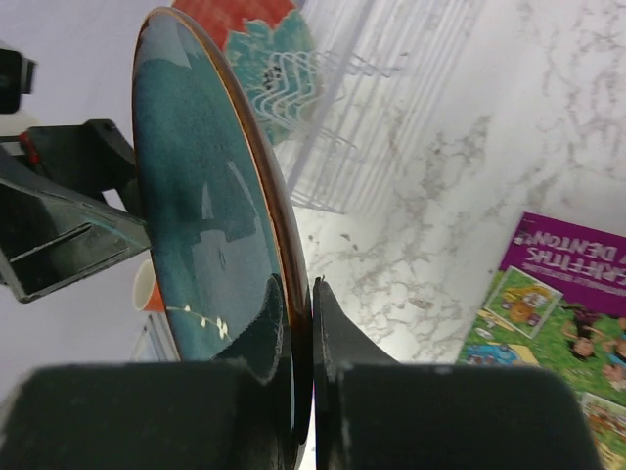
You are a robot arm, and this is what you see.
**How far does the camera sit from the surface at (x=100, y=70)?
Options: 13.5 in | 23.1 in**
23.1 in

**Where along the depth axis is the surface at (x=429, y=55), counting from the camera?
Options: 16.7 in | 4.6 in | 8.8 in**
16.7 in

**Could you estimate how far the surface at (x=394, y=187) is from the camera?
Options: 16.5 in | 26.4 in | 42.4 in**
16.5 in

